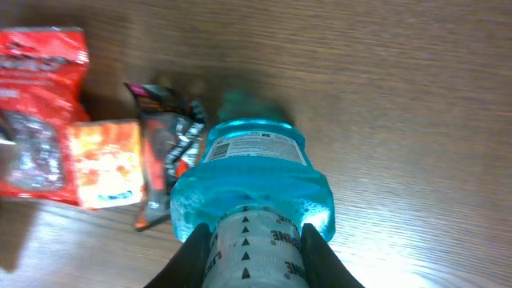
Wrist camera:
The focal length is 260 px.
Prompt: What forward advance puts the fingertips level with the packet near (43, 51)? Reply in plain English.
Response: The packet near (43, 51): 0.148 meters.

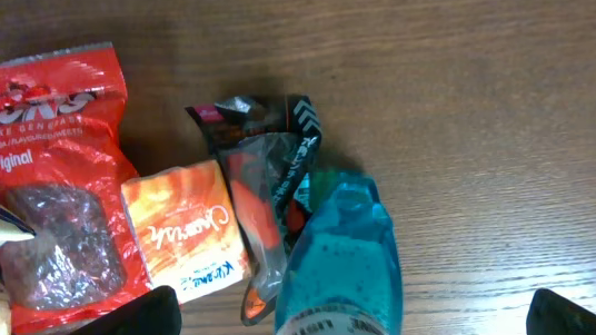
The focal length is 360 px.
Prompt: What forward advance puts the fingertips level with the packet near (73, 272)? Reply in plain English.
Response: The packet near (73, 272): 0.089 meters.

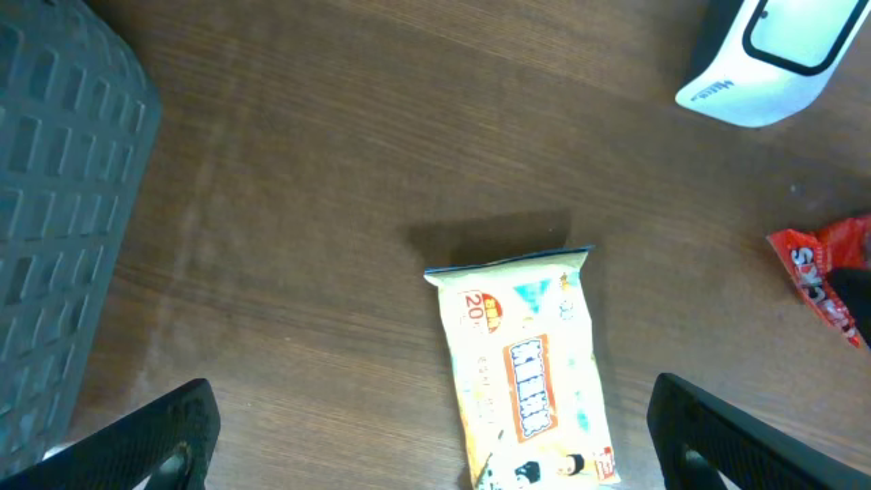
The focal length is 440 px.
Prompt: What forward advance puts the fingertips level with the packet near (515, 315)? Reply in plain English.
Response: The packet near (515, 315): 0.218 meters.

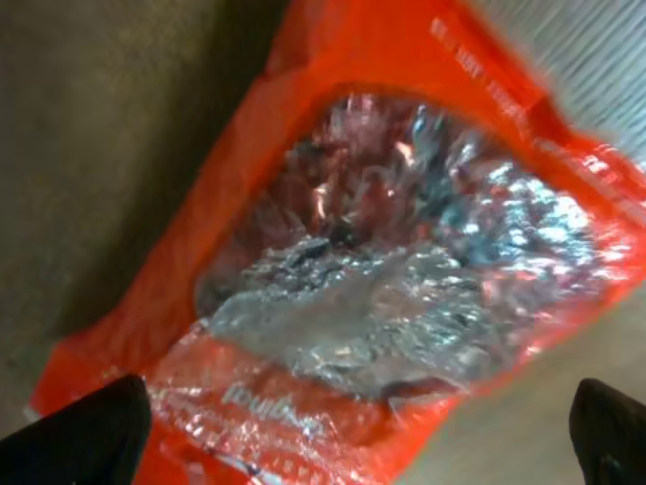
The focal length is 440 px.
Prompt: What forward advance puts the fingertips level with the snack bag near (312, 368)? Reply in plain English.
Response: The snack bag: 0.019 meters.

